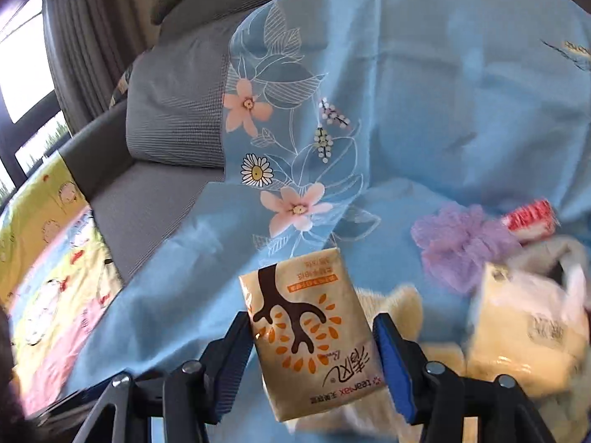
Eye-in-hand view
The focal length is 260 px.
Prompt: open gripper how much for the cream bagged pack located at [313, 337] in mm? Leave out the unit.
Response: 49

